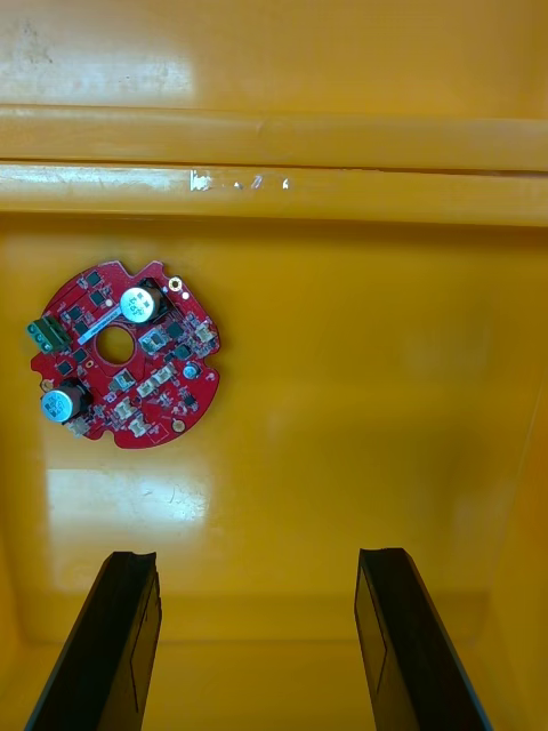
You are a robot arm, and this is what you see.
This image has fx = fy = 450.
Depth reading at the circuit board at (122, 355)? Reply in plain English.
Its depth is about 0.218 m.

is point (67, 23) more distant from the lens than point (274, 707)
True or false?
False.

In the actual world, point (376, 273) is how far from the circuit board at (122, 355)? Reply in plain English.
My estimate is 0.128 m.

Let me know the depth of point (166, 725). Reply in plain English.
The depth is 0.256 m.

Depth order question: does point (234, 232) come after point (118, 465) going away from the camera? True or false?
False.

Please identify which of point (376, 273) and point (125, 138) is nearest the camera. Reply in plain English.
That would be point (125, 138).

